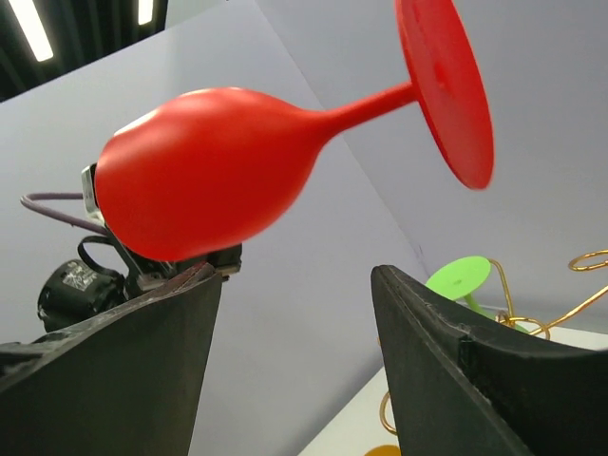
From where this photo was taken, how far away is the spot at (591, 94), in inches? Around 19.2 inches.
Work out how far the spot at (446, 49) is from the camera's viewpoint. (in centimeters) It's roughly 12.6 centimeters from the lens.
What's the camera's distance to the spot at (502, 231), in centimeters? 74.0 centimeters.
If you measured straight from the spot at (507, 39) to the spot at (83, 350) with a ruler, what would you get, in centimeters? 63.4 centimeters
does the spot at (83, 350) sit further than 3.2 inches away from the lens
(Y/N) N
